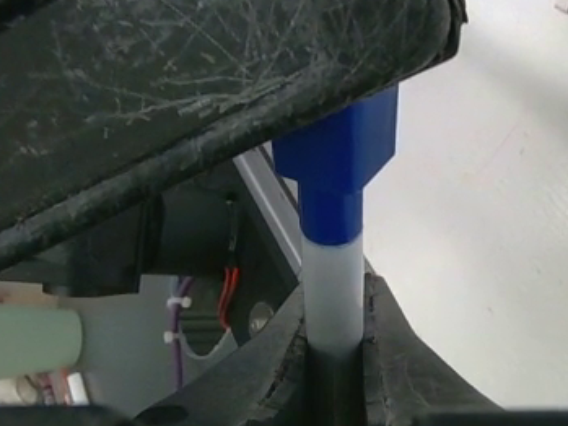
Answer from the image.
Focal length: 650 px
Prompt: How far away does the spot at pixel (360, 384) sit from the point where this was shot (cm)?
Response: 8 centimeters

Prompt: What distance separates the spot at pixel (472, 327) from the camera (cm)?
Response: 29 centimeters

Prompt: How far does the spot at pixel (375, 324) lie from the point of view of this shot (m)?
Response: 0.11 meters

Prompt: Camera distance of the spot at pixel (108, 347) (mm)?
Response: 652 millimeters

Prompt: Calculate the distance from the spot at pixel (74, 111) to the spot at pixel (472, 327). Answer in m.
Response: 0.25 meters

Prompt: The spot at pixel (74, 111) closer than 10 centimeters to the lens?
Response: Yes

